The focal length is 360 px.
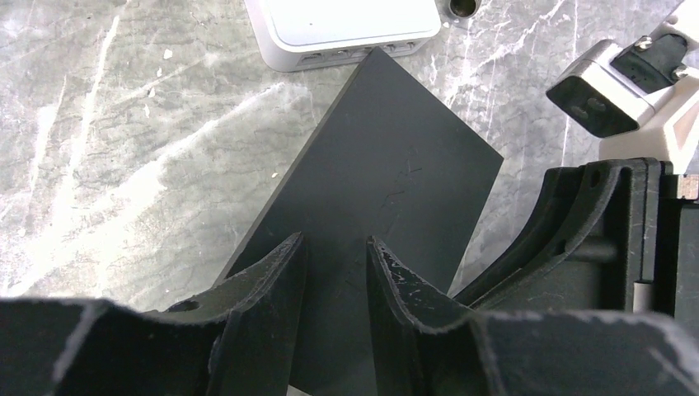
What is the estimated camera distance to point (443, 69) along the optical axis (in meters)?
0.23

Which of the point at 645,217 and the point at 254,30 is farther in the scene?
the point at 254,30

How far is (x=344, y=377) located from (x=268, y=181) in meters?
0.10

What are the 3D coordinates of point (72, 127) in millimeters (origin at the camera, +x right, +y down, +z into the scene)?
(-115, -30, 147)

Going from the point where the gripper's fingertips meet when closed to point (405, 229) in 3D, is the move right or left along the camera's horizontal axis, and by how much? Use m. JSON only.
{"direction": "right", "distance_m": 0.034}

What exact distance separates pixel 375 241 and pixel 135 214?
4.09 inches

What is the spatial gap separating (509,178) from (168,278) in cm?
21.4

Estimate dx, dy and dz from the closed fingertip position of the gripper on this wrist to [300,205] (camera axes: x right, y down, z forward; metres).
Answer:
(-0.015, -0.015, 0.007)

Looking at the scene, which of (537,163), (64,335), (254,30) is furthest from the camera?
(537,163)

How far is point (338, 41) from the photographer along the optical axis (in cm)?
17.6

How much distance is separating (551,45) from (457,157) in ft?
0.54

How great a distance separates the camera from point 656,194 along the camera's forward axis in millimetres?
137

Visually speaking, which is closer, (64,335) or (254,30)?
(64,335)

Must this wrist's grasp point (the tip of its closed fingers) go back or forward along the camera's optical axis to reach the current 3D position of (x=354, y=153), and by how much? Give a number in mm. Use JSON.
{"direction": "forward", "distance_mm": 20}

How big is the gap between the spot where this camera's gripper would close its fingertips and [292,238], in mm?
19

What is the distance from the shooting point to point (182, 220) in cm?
15.9

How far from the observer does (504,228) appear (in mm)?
236

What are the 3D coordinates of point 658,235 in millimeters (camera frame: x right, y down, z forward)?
(125, 14, 142)

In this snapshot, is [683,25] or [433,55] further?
[433,55]

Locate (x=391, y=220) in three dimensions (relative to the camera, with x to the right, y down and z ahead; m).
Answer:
(0.021, 0.010, 0.173)

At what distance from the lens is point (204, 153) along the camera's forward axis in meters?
0.17

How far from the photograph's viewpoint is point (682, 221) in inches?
5.24

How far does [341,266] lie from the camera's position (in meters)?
0.16

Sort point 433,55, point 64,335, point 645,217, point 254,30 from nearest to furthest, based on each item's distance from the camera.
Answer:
point 64,335 < point 645,217 < point 254,30 < point 433,55

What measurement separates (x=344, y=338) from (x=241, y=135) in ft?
0.35

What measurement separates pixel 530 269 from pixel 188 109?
0.17 metres

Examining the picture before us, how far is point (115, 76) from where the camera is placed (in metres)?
0.15
